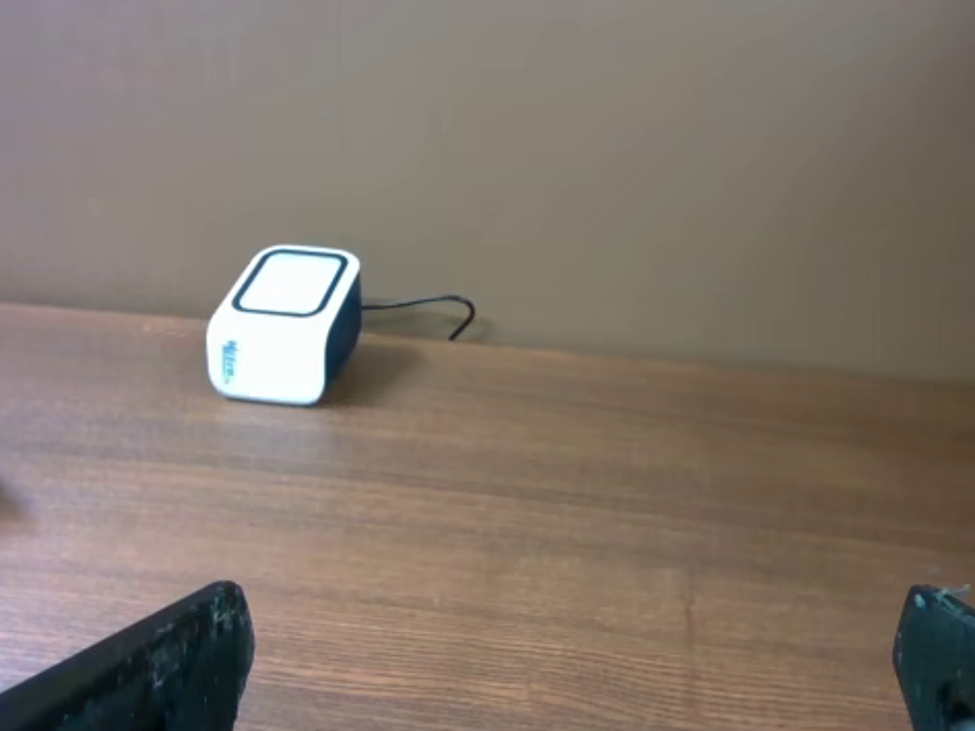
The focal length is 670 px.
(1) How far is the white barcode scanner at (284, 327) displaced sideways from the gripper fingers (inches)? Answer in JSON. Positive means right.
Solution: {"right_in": -8.4}
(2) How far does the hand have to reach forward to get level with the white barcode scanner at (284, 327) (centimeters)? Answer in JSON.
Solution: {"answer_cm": 38.2}
